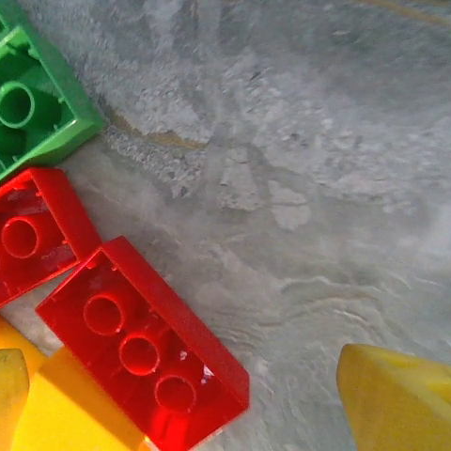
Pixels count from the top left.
To crop this photo so the upturned red brick located at column 145, row 348 is cut out but the yellow brick located at column 65, row 409 stays in, which side should be trimmed: right or left?
Right.
In the camera image, which way should you not move to go from the upturned red brick located at column 145, row 348 toward the yellow brick located at column 65, row 409, left or right?
Right.
